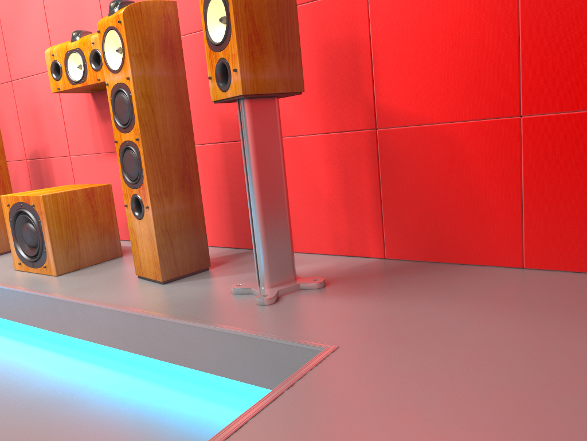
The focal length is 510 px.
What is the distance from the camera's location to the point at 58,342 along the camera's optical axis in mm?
2134

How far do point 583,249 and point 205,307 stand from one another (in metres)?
1.20

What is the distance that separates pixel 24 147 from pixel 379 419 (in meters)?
3.16

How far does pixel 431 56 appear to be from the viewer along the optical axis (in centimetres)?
173

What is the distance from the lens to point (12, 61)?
10.4ft

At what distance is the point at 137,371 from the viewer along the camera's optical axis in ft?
5.87

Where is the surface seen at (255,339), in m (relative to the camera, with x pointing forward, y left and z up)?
(1.36, 0.10, -0.32)

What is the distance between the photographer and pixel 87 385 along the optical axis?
5.64 ft

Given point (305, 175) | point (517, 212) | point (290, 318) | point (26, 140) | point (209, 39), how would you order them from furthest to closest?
point (26, 140) → point (305, 175) → point (517, 212) → point (209, 39) → point (290, 318)

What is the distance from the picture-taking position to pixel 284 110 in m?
2.11

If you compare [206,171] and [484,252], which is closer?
[484,252]

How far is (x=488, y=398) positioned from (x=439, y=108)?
108 centimetres

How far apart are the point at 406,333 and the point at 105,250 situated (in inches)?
64.6

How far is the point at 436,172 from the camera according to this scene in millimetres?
1800

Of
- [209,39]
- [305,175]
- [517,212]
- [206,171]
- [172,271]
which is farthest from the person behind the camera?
[206,171]

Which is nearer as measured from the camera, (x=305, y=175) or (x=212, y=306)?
(x=212, y=306)

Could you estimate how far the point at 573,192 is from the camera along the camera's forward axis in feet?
5.15

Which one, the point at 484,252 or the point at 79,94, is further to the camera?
the point at 79,94

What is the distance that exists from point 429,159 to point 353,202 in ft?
1.16

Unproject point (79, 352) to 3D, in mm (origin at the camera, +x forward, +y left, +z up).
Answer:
(2001, 841, -520)

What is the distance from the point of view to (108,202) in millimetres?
2423

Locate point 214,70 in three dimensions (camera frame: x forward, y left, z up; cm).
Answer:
(160, 25, 47)

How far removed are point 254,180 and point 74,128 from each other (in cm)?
181
